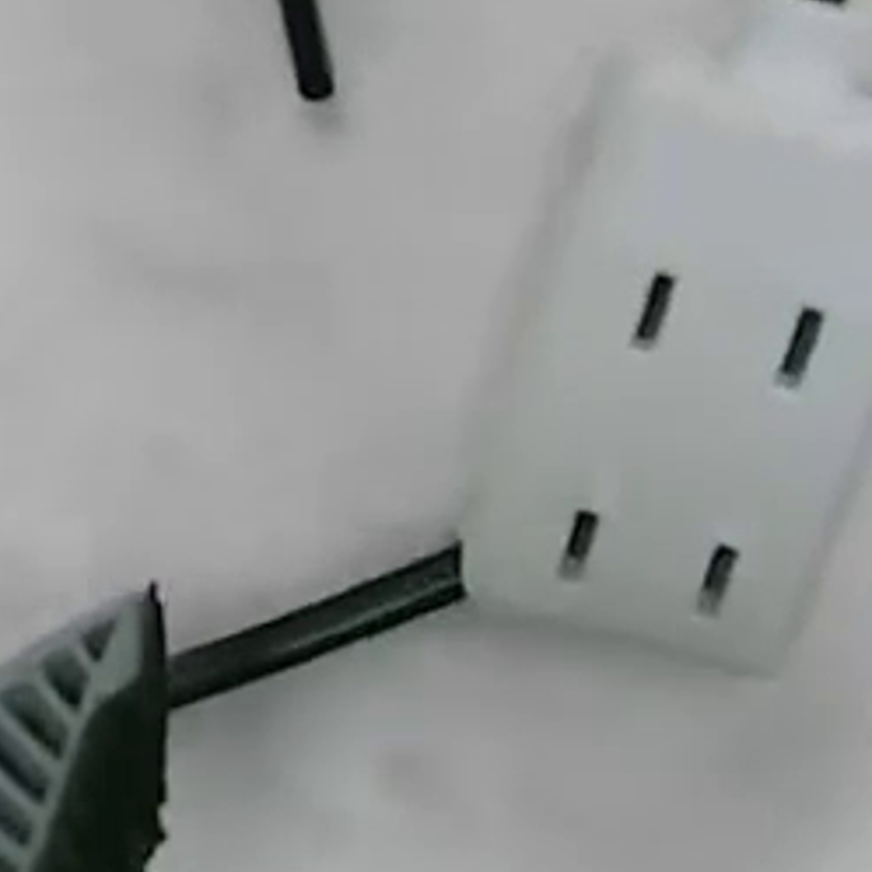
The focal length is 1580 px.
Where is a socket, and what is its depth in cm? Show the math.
Pixel: (695, 376)
Edge pixels: (599, 630), (815, 60)
Size in pixels = sqrt((815 - 599)^2 + (630 - 60)^2) = 610 px
Actual size ≈ 5.6 cm
Distance from the camera = focal length * actual size / size in pixels = 1580 * 5.6 / 610 = 14.5 cm
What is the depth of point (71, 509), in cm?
16.1
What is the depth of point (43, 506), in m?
0.161
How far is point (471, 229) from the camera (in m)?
0.149
